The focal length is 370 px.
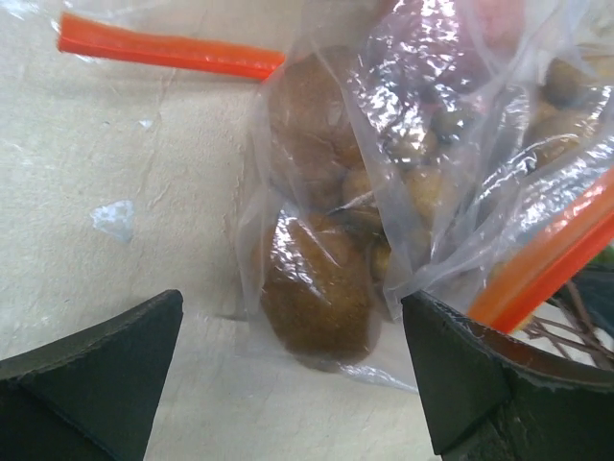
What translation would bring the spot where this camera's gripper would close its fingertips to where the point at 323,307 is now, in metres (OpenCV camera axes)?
(0.013, 0.006, 0.008)

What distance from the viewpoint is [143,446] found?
11.2 cm

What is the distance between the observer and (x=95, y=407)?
0.087m

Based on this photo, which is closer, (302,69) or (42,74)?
(42,74)

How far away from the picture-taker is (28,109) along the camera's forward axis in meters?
0.136

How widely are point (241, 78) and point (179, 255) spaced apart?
0.085 meters

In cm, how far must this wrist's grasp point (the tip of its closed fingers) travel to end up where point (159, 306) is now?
4.9

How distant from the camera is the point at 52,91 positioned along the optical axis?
0.139 m

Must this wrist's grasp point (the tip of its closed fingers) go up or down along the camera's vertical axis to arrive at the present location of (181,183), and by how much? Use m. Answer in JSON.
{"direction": "up", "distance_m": 0.047}

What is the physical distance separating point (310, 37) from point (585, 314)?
0.177 meters

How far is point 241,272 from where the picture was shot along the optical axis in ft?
0.596

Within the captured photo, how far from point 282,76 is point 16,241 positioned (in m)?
0.130

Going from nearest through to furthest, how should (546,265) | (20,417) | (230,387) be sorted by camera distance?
(20,417) → (546,265) → (230,387)

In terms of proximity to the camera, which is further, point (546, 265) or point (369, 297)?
point (369, 297)

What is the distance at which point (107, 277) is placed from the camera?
0.514 ft

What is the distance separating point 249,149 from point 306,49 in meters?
0.056

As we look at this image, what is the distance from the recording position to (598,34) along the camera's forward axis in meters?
0.264

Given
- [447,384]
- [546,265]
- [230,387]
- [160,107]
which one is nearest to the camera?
[447,384]

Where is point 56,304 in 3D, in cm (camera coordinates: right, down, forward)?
(-10.4, 2.9, 15.0)

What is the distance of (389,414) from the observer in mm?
239

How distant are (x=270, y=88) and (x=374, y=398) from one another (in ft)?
0.618

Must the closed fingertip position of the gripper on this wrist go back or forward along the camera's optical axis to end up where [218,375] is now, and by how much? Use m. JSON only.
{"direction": "forward", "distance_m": 0.037}

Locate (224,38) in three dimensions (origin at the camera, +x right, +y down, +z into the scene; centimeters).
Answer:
(-3.8, -8.5, 16.2)

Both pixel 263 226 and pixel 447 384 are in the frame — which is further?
pixel 263 226

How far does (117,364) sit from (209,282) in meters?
0.080

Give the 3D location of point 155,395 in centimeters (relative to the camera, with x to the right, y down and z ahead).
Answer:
(-5.1, 5.3, 12.2)

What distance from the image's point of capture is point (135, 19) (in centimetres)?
14.6
